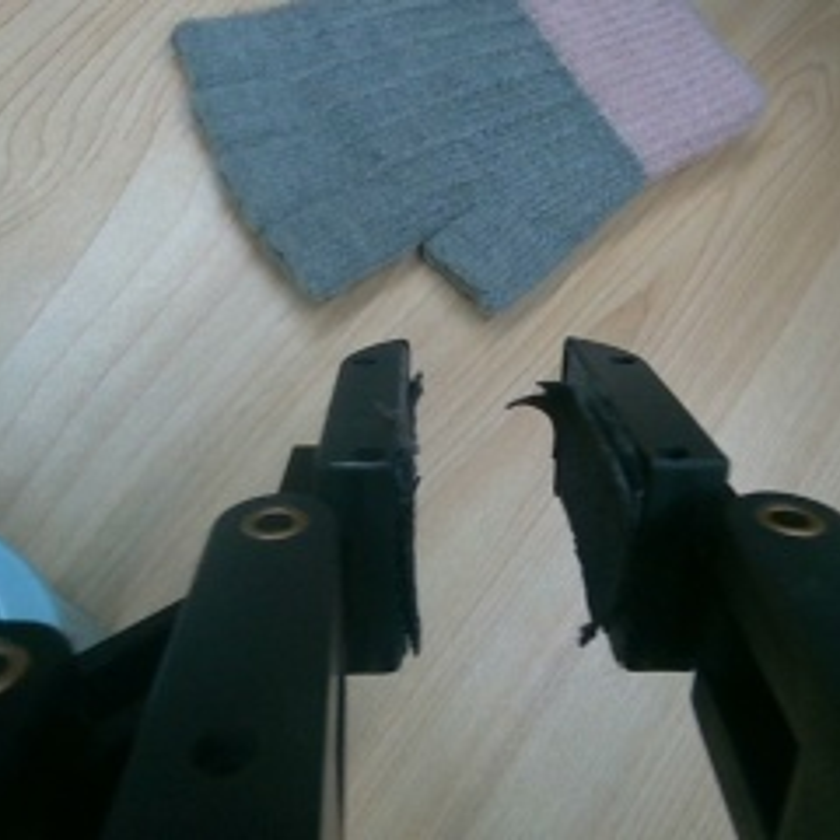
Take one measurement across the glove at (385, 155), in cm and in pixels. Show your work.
Real size ≈ 13.7 cm
Edges: (215, 155), (698, 155)
Size in pixels = 698 - 215 = 483 px
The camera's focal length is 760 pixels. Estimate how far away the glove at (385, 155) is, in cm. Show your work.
Depth = focal length * real size / size in pixels = 760 * 13.7 / 483 = 21.6 cm
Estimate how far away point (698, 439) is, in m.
0.084
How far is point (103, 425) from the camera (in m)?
0.181
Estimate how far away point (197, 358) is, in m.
0.190
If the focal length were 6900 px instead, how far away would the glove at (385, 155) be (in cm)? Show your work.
Depth = focal length * real size / size in pixels = 6900 * 13.7 / 483 = 195.7 cm
